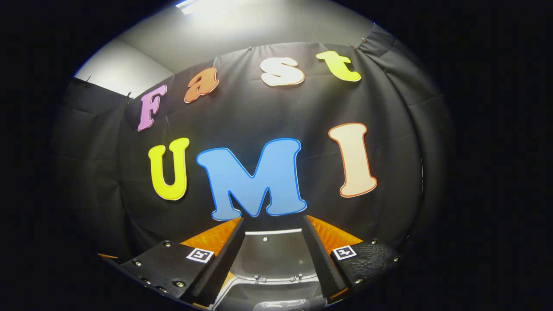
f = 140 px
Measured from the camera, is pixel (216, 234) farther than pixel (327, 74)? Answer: no
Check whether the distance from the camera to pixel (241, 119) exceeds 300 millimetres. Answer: yes
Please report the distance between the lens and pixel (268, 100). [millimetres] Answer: 451 millimetres
